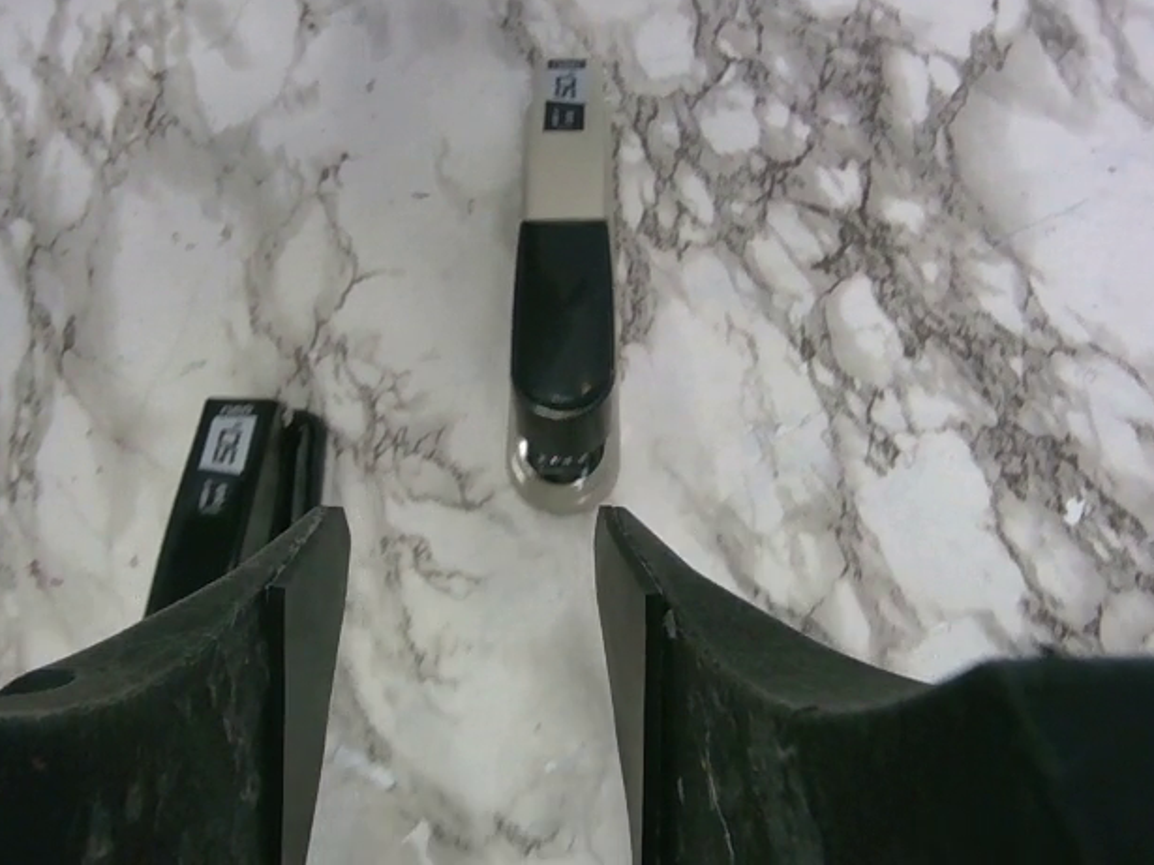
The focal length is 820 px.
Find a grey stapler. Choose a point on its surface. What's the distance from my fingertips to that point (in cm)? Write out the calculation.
Where the fingertips would meet: at (475, 523), depth: about 14.9 cm
Grey stapler: at (565, 284), depth: about 21.8 cm
Forward = object depth - fingertip depth = 21.8 - 14.9 = 6.9 cm
Right of the fingertips: about 2.2 cm
Down from the fingertips: about -5.5 cm
Straight-line distance = sqrt(forward^2 + right^2 + down^2) = sqrt(6.9^2 + 2.2^2 + (-5.5)^2) = 9.1 cm
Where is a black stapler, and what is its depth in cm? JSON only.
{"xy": [229, 500], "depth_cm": 23.0}
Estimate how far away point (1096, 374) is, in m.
0.26
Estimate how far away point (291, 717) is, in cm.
10.7
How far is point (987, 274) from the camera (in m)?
0.27
